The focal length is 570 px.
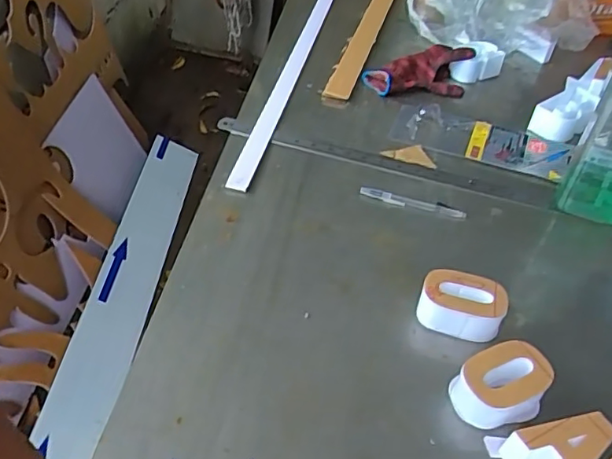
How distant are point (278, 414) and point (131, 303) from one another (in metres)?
1.03

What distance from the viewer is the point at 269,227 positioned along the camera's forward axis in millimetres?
693

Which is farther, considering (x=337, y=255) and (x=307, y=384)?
(x=337, y=255)

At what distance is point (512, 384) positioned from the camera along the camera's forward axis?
1.703 feet

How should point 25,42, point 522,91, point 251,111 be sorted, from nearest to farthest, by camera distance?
point 251,111 → point 522,91 → point 25,42

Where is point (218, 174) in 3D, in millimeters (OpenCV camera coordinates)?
(-118, -74, 767)

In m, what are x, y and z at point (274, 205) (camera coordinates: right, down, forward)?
(-0.039, -0.030, 0.725)

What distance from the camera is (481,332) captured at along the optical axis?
1.921ft

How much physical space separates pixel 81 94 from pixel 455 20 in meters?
1.11

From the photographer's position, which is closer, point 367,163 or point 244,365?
point 244,365

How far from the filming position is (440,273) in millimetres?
600

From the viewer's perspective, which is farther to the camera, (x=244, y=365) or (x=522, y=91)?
(x=522, y=91)

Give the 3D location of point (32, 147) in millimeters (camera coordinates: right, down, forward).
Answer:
(-671, -202, 1404)

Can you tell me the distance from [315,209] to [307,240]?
0.181 feet

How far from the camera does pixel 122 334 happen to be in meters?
1.43

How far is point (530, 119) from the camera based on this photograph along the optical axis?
2.884ft

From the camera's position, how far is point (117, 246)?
1563 mm

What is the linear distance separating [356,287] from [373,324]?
0.170ft

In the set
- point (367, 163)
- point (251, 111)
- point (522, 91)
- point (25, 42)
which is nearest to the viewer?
point (367, 163)

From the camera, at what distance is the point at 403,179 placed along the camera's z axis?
2.551 feet

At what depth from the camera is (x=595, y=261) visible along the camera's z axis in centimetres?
72.1

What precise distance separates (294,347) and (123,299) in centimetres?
100.0
